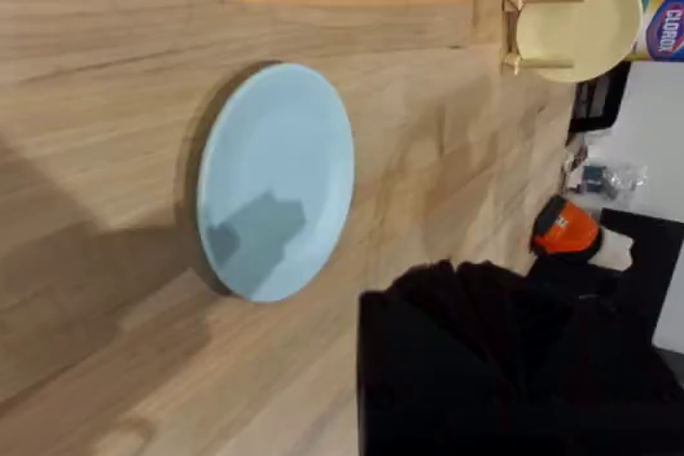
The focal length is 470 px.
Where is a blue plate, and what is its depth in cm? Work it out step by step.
Pixel: (276, 183)
Opposite edges: (265, 300), (279, 62)
Span in the image = sqrt((279 - 265)^2 + (300 - 62)^2) = 238 px
Physical span ≈ 11.2 cm
Depth = focal length * physical span / span in the image = 470 * 11.2 / 238 = 22.1 cm
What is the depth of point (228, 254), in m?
0.208
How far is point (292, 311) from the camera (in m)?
0.270
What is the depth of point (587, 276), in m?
1.771
